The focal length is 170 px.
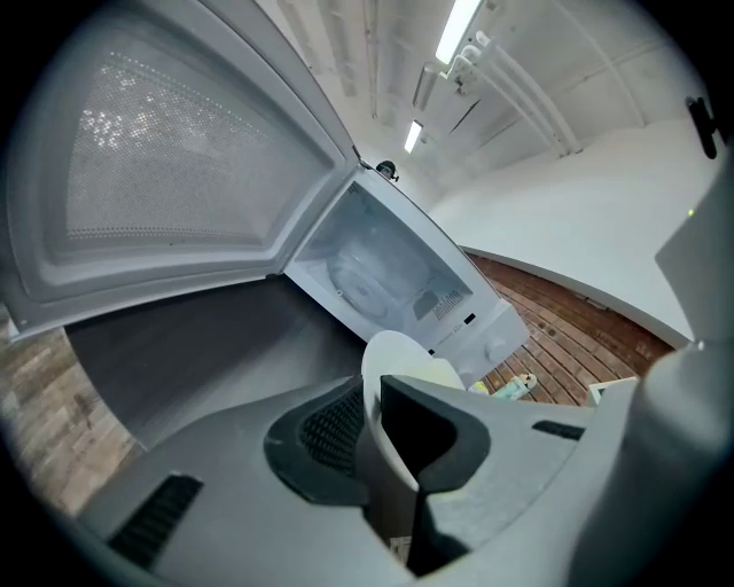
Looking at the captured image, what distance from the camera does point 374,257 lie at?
541 millimetres

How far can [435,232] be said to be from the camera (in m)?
0.256

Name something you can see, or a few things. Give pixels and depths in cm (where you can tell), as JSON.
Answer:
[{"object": "plate", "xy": [395, 358], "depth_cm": 14.2}, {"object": "pale food", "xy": [438, 373]}]

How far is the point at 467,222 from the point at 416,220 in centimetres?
205.7

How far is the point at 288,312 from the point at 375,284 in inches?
12.87

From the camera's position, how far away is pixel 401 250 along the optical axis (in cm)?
52.1

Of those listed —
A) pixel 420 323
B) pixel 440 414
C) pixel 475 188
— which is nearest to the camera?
pixel 440 414

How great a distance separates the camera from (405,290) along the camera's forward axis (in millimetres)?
556

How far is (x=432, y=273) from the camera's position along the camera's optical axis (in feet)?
1.713

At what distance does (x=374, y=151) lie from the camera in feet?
12.225

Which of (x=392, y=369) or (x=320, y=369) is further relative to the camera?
(x=320, y=369)

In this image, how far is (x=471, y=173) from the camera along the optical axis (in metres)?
2.694

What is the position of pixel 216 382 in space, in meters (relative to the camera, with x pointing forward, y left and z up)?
(0.120, 0.142, -0.085)

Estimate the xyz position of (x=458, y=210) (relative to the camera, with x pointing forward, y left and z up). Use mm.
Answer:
(2388, -1408, 1276)

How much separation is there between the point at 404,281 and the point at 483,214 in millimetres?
1770

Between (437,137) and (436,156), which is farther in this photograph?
(436,156)

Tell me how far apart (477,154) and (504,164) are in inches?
20.16

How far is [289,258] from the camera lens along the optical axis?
0.289 metres
